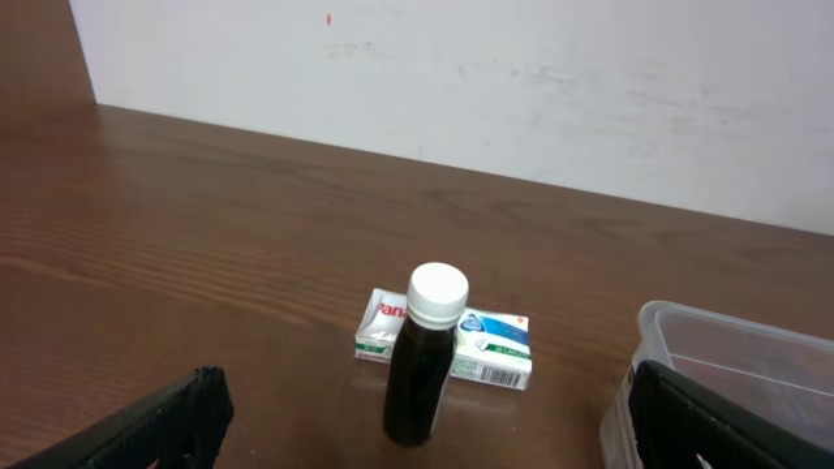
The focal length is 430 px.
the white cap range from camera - 8.2 inches
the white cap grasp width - 1.1 inches
